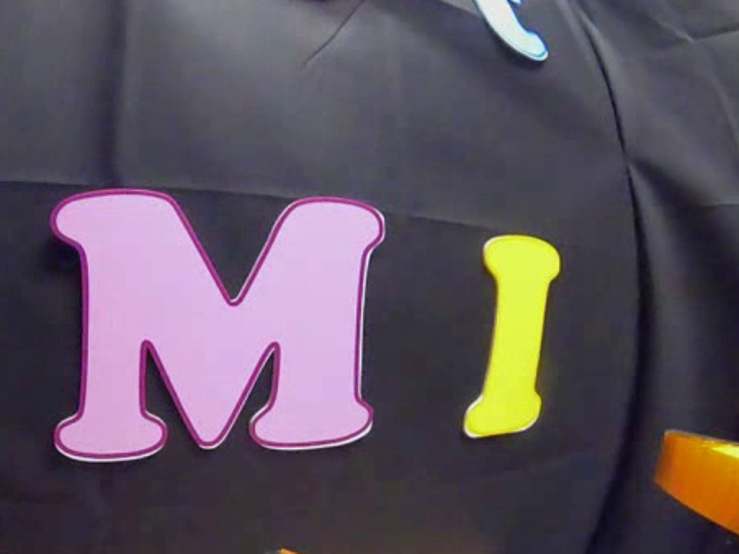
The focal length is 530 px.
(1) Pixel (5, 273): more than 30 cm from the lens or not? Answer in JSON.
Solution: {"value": true}
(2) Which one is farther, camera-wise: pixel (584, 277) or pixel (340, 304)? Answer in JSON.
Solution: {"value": "pixel (584, 277)"}
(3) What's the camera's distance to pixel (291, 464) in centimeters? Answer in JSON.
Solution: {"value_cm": 57.2}
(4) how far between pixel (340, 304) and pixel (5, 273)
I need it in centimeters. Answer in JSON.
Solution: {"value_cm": 36.6}
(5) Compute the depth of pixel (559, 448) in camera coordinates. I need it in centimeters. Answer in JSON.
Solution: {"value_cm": 77.8}
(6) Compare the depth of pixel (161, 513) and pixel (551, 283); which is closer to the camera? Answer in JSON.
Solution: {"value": "pixel (161, 513)"}
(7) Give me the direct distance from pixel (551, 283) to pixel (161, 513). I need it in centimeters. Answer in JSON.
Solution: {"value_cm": 63.2}
